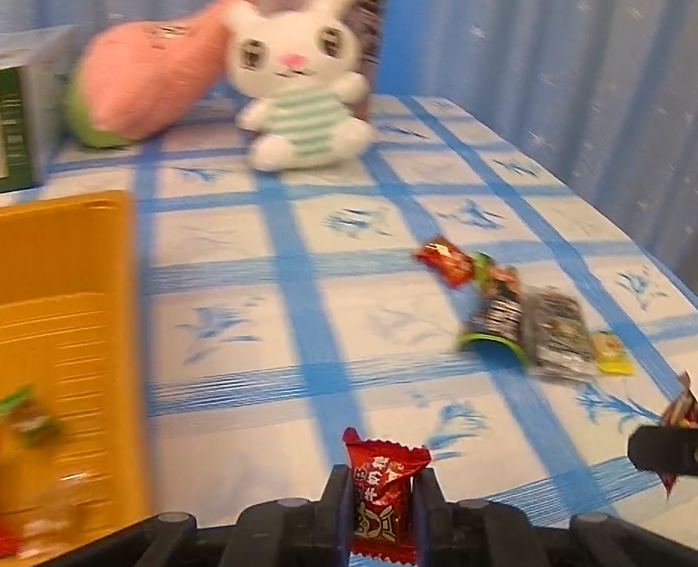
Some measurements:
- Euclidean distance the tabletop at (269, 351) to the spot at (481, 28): 653 mm
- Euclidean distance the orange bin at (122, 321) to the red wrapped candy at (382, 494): 169 mm
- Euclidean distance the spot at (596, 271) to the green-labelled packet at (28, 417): 444 mm
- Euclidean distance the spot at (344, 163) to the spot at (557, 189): 235 mm
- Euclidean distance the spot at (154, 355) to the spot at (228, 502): 115 mm
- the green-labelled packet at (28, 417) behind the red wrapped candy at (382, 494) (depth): 116 mm
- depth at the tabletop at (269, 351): 333 mm
